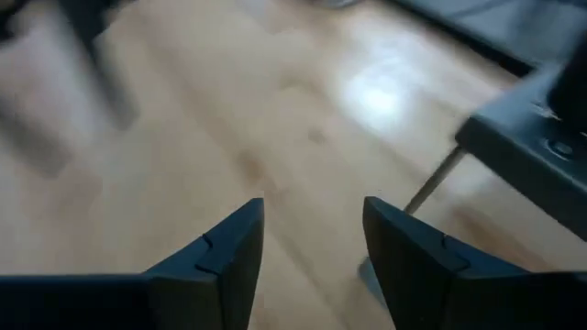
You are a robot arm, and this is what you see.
Question: depth from camera for the point at (18, 196)
(in mm) Leave out the unit.
Answer: 214

Question: Give me the range from the camera to the point at (207, 166). (in mm) Leave out the unit.
Answer: 250

Question: Quick one: depth of the point at (365, 170), in mm? Leave out the unit.
Answer: 268

Question: is the point at (203, 136) more distant from the lens than the point at (475, 133)
Answer: Yes.

Question: If I drew a straight line from the point at (203, 136) to the point at (365, 170), how long would it be, in mm? Leave out the unit.
Answer: 149

Question: Give the depth of the point at (459, 227) relative to the camera. (in mm) Leave out the unit.
Answer: 242

Question: Roughly how far is the point at (475, 133) from the point at (131, 127) in the actual scene, in mm? Leave out the unit.
Answer: 266

